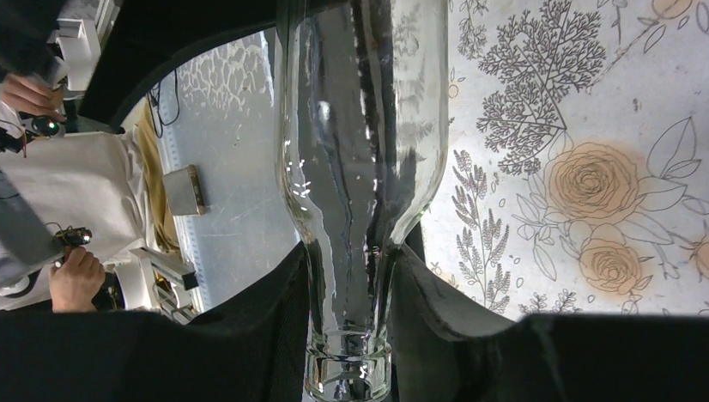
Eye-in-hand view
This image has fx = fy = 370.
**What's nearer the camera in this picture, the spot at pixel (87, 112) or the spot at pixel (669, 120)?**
The spot at pixel (87, 112).

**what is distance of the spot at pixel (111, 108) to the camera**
131mm.

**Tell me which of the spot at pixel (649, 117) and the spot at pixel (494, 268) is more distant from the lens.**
The spot at pixel (494, 268).

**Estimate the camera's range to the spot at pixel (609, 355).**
32mm.

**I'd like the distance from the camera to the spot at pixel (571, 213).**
187mm.

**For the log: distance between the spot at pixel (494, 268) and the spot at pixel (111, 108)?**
210mm.

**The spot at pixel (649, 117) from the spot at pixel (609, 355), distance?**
168mm.

